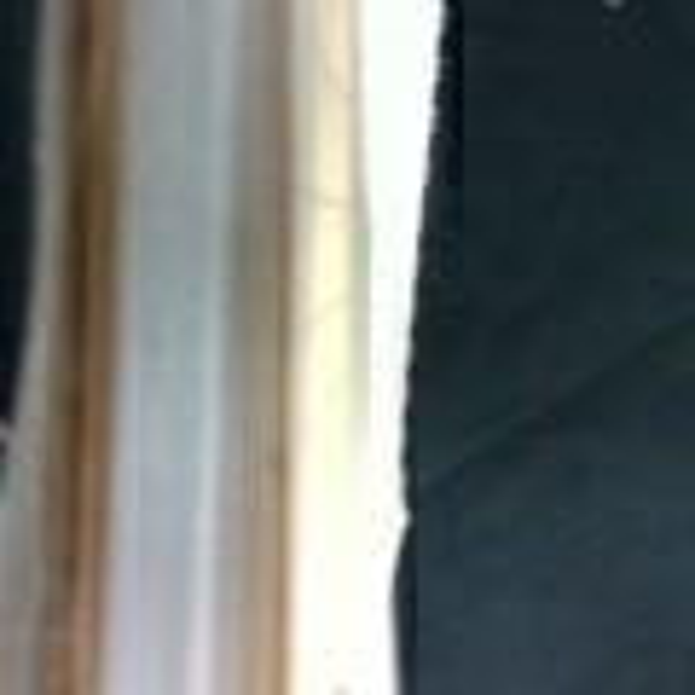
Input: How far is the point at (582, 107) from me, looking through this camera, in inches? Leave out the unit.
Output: 16.9
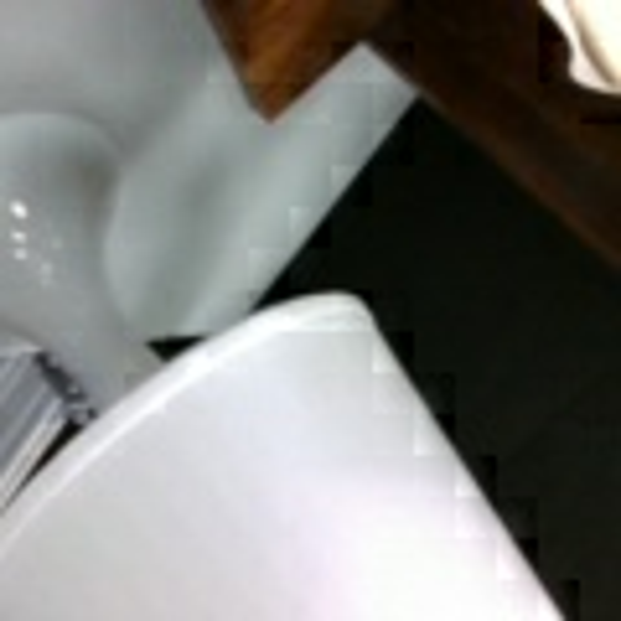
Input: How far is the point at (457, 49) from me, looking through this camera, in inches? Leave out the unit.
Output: 16.7
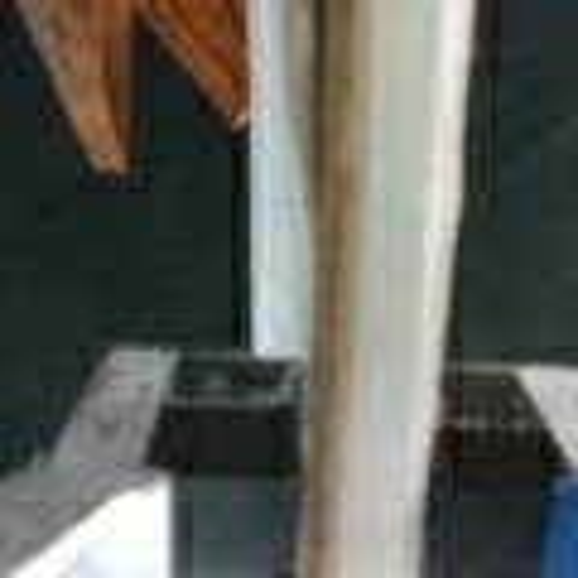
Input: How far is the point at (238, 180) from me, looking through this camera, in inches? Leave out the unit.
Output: 22.8
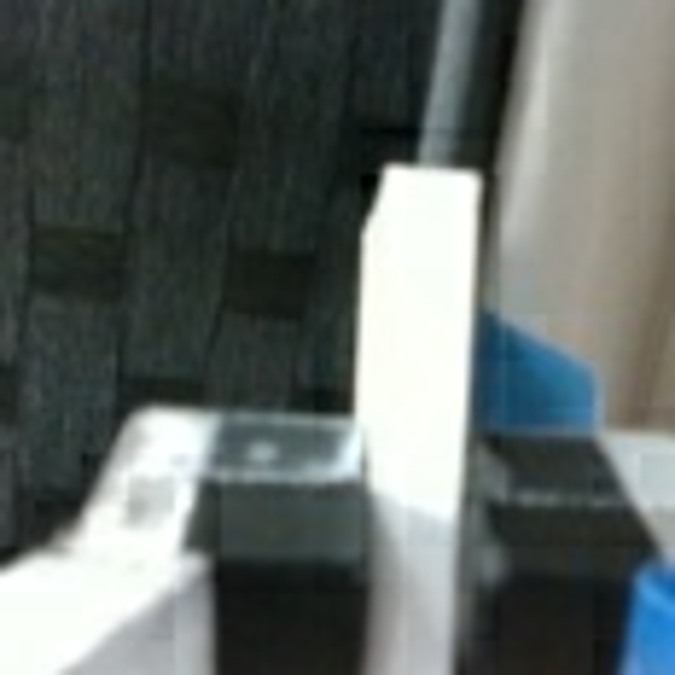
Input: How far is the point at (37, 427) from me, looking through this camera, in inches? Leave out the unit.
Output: 14.7
